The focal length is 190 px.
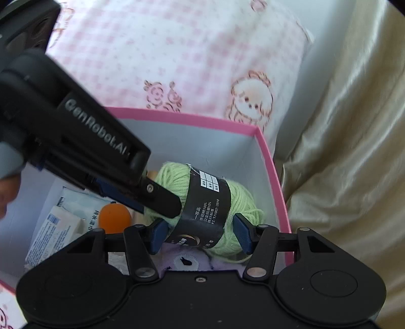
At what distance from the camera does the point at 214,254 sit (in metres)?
0.175

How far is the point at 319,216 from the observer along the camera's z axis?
1.347ft

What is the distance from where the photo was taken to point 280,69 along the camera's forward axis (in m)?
0.309

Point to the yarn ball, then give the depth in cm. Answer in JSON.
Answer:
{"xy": [238, 203], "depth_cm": 17.0}

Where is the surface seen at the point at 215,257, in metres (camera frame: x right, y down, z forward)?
(0.016, 0.080, 0.175)

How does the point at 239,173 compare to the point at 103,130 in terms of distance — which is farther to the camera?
the point at 239,173

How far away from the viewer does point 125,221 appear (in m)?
0.188

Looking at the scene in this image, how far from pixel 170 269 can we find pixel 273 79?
1.176 feet

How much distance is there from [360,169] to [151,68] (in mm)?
460

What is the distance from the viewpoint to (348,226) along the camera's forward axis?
33.0cm

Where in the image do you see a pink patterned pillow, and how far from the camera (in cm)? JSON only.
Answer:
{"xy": [177, 63], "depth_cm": 29.0}

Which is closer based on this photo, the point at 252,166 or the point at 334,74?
the point at 252,166

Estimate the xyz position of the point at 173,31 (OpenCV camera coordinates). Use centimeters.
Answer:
(-4.9, -26.4, 27.0)

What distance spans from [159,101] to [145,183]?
0.782 feet

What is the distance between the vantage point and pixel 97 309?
0.120 ft

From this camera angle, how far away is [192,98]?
0.995 ft

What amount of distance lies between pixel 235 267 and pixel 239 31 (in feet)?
1.241

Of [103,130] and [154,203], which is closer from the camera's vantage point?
[103,130]

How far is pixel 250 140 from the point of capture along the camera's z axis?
0.215 meters
